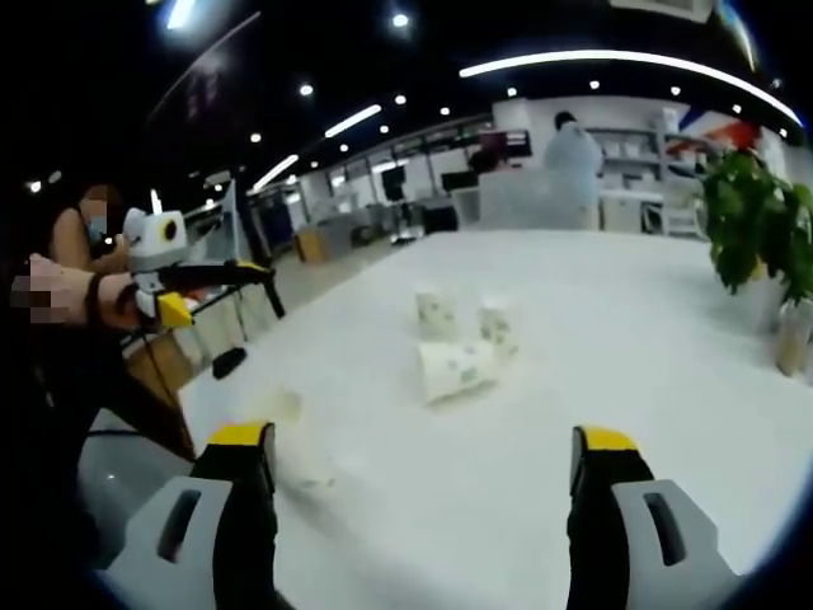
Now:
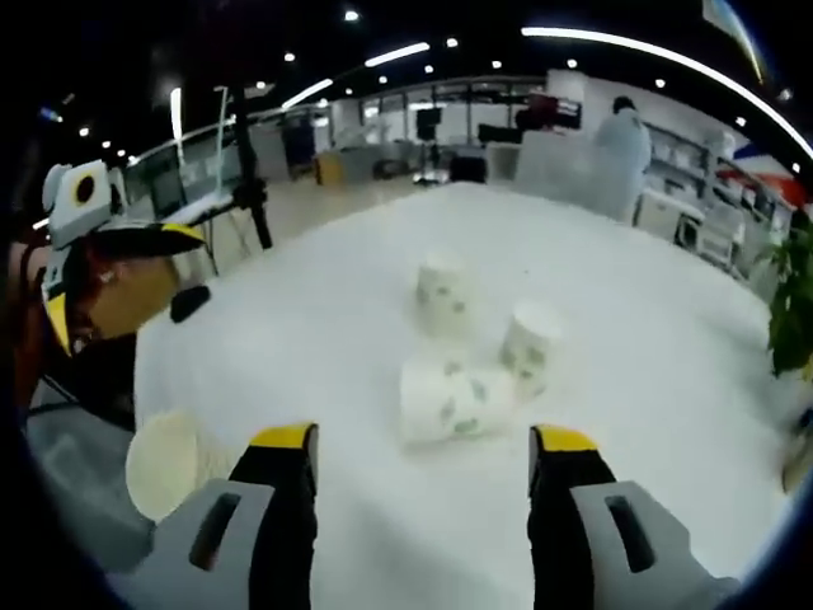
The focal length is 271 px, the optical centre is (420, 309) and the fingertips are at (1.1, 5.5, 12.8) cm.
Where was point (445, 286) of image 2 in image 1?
[435, 302]
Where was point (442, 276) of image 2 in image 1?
[432, 296]
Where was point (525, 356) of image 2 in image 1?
[495, 328]
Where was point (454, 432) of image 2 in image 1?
[462, 384]
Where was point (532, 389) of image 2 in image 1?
[507, 349]
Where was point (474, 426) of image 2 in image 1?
[474, 376]
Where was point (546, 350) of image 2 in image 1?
[508, 318]
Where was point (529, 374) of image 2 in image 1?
[501, 339]
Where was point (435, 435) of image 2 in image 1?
[449, 385]
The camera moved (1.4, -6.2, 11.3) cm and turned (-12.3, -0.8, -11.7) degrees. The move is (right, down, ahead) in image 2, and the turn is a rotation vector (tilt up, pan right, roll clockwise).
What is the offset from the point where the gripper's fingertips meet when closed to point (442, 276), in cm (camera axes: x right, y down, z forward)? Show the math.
In image 1: (432, 296)
Lens distortion: small
With the camera's turn undone = (432, 296) rotated by (12.3, 0.8, 11.7) degrees = (445, 240)
Shift in y = 240 − 276 = -36 px
Pixels from centre = 240 − 309 = -69 px
Depth = (focal length × move down − pixels from centre × move ahead) / shift = (271 × (-6.2) − (-69) × 11.3) / (-36) = (-1680.2 − (-779.7)) / (-36) = -900.5 / (-36) = 25.0 cm
Right of the camera = (x − centre x) × depth / focal length = (442 − 420) × 25.0 / 271 = 2.0 cm
Down from the camera = (y − centre y) × depth / focal length = (276 − 309) × 25.0 / 271 = -3.0 cm
Offset = (right, down, depth) − fingertips = (2.0, -3.0, 25.0) − (1.1, 5.5, 12.8) = (0.9, -8.5, 12.2) cm
If I closed now, would that point be between the fingertips? no
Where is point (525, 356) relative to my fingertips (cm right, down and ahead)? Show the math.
In image 1: (495, 328)
Lens distortion: small
With the camera's turn undone = (495, 328) rotated by (12.3, 0.8, 11.7) degrees = (500, 285)
Shift in y = 285 − 356 = -71 px
Pixels from centre = 285 − 309 = -24 px
Depth = (focal length × move down − pixels from centre × move ahead) / shift = (271 × (-6.2) − (-24) × 11.3) / (-71) = (-1680.2 − (-271.2)) / (-71) = -1409 / (-71) = 19.8 cm
Right of the camera ≈ 8.3 cm
Down from the camera ≈ 3.7 cm
Offset = (right, down, depth) − fingertips = (8.3, 3.7, 19.8) − (1.1, 5.5, 12.8) = (7.2, -1.8, 7.0) cm
If I closed now, would that point be between the fingertips? no
